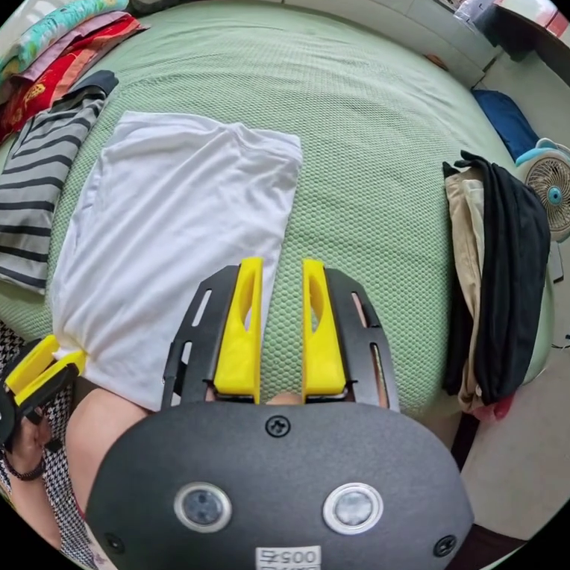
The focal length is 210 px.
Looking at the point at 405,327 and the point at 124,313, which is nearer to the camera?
the point at 124,313

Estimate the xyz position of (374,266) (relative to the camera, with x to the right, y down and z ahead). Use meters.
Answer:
(0.114, -0.022, 0.249)

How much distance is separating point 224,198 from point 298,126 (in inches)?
6.85

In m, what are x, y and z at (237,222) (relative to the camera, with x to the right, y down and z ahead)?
(-0.055, -0.071, 0.230)

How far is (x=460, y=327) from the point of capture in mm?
216

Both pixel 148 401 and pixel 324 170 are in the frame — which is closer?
pixel 148 401

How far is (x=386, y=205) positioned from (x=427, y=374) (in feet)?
0.809

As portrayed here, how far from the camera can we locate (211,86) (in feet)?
0.821

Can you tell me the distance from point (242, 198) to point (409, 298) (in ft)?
0.815

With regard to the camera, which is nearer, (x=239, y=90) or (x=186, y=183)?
(x=186, y=183)

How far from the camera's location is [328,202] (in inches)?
10.00

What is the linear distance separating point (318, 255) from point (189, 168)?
0.200 metres

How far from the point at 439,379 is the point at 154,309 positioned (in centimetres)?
38.3

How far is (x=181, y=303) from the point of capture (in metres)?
0.207

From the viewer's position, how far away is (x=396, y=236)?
259mm

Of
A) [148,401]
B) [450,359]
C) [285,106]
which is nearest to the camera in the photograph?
[148,401]

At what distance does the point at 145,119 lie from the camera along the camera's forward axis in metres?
0.216

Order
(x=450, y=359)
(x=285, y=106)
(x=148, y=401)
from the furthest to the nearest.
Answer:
1. (x=285, y=106)
2. (x=450, y=359)
3. (x=148, y=401)

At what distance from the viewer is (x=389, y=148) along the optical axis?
0.288 meters

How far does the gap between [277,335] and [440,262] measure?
26.2cm

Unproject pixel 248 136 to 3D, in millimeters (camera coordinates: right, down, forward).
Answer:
(-53, -208, 246)

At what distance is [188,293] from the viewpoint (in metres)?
0.209

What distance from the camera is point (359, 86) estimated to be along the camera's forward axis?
312 mm
